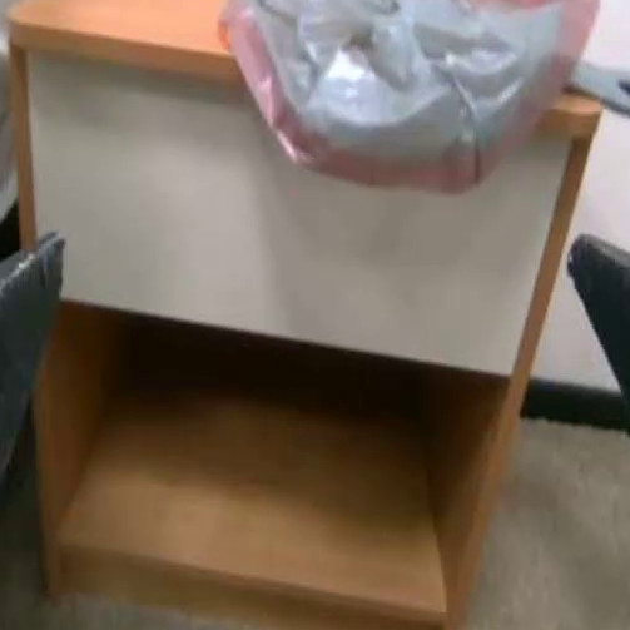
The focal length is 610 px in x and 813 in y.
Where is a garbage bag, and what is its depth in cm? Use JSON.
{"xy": [395, 68], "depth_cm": 31.8}
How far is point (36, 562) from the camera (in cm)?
64.0
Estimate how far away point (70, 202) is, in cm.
44.1
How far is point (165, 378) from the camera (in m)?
0.750
